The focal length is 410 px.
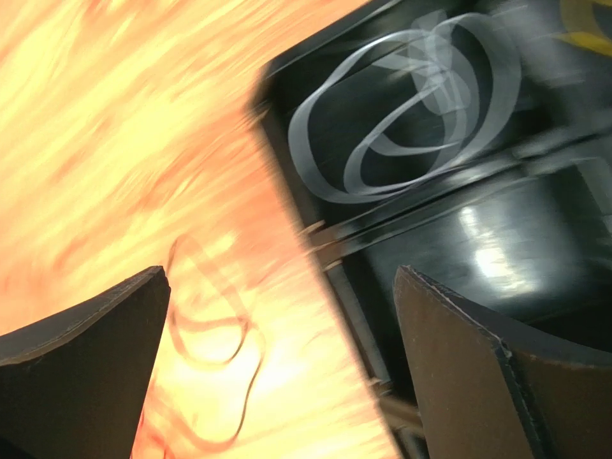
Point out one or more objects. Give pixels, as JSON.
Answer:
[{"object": "pale grey cable", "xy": [396, 105]}]

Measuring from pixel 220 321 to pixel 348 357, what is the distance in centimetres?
11.8

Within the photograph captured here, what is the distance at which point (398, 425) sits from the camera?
28.9cm

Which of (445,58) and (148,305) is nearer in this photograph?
(148,305)

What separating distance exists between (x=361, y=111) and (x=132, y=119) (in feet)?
0.704

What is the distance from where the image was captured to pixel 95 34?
14.90 inches

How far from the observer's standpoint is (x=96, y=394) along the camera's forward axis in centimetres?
8.9

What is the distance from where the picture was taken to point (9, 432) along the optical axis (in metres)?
0.062

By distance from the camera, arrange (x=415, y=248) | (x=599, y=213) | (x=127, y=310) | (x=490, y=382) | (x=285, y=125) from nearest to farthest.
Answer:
(x=490, y=382)
(x=127, y=310)
(x=599, y=213)
(x=285, y=125)
(x=415, y=248)

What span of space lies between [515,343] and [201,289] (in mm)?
326

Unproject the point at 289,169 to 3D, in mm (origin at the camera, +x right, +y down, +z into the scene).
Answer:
(-12, -43, 299)

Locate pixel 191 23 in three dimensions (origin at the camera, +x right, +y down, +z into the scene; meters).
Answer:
(-0.100, -0.180, 0.351)

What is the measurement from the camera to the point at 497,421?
7.8 centimetres

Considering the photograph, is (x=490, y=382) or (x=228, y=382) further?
(x=228, y=382)

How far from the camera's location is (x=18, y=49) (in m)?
0.406

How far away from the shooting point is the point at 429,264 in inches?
12.43

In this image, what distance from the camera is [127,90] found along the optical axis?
0.375 meters

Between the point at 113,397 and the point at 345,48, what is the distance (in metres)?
0.233
